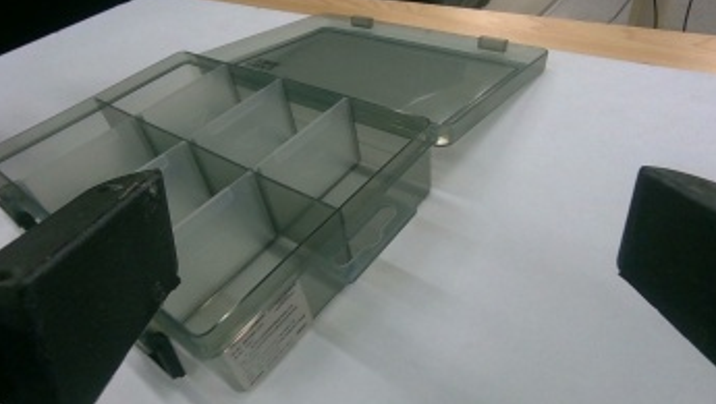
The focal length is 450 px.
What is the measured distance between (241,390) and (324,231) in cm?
6.3

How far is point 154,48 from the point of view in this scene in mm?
425

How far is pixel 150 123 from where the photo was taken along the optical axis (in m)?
0.235

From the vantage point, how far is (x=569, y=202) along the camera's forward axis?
20.8 centimetres

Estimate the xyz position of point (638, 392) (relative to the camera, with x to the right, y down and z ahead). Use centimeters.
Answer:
(9.0, 6.1, 14.4)

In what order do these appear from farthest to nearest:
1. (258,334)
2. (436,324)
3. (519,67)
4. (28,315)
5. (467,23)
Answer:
(467,23), (519,67), (436,324), (258,334), (28,315)

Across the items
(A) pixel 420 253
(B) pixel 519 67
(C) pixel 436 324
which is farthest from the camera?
(B) pixel 519 67

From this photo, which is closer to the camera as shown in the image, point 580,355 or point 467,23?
point 580,355

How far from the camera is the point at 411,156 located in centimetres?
19.4

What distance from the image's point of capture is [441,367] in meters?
0.161

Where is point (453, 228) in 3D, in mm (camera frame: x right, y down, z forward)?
(44, 12, 207)

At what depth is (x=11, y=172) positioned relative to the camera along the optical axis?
0.795ft

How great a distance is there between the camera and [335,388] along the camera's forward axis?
0.528 ft

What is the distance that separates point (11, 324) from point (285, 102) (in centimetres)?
21.6

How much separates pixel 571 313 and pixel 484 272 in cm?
3.6

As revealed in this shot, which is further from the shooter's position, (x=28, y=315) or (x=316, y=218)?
(x=316, y=218)

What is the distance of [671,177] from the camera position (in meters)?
0.073

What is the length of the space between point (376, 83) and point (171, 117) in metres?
0.133

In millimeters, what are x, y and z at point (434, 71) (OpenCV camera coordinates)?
(53, -90, 308)

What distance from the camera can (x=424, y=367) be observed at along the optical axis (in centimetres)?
16.2

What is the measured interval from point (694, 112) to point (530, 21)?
20.1 cm

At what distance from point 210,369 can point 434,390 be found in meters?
0.081

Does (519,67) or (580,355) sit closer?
(580,355)
